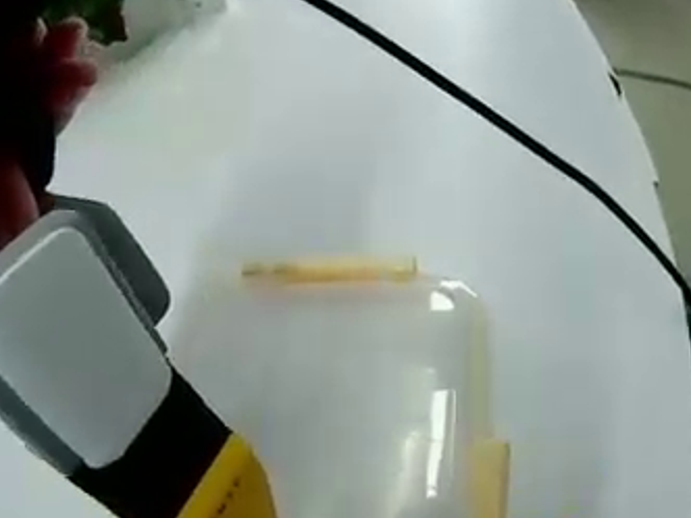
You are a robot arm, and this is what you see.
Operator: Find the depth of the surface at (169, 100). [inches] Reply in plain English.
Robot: The camera is separated from the surface at (169, 100) by 16.2 in.
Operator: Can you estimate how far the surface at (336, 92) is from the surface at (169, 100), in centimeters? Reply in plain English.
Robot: As the crow flies, the surface at (169, 100) to the surface at (336, 92) is 18.6 cm.
